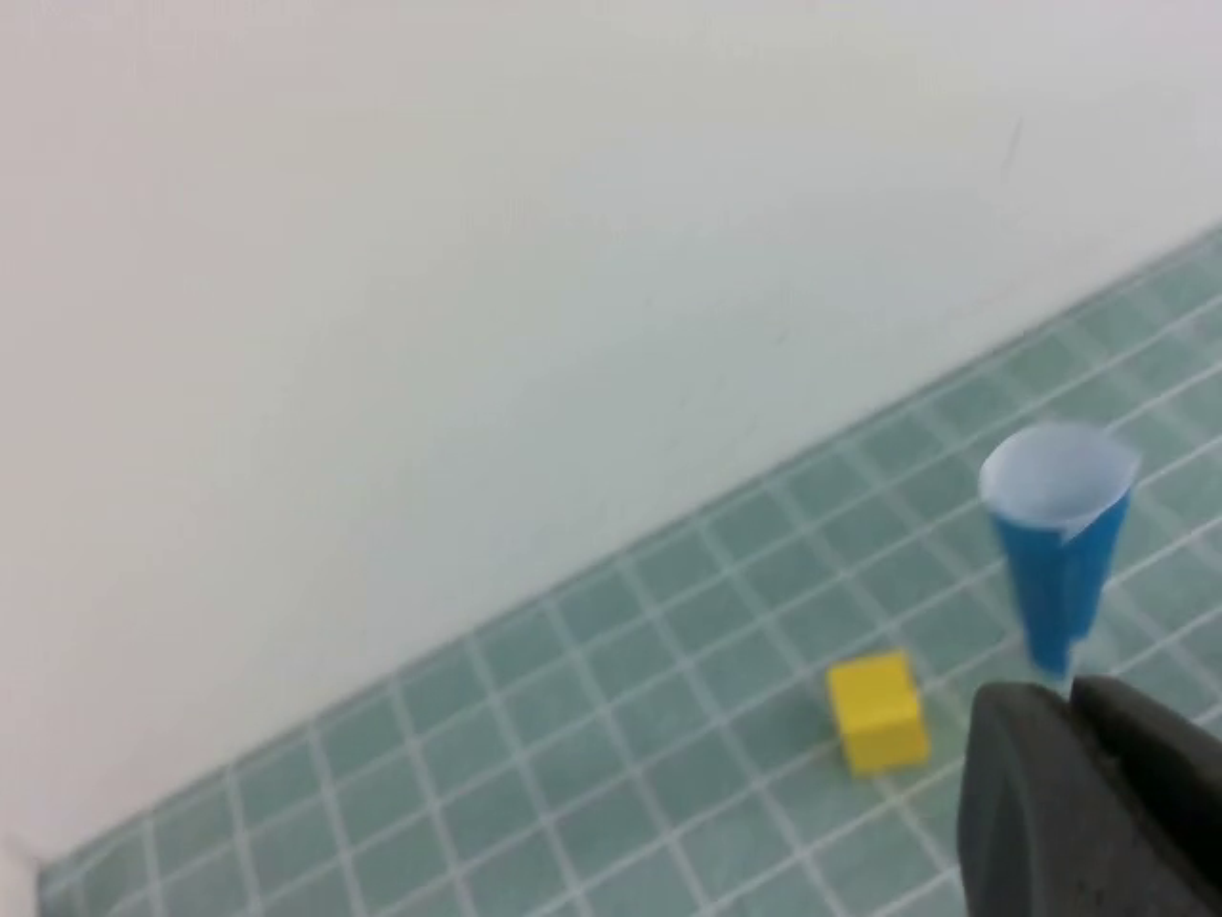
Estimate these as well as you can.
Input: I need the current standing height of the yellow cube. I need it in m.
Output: 0.038 metres
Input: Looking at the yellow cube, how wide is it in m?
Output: 0.036 metres
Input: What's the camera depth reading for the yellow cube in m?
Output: 0.523 metres
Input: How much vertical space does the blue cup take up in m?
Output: 0.134 metres
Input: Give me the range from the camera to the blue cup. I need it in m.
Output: 0.493 metres
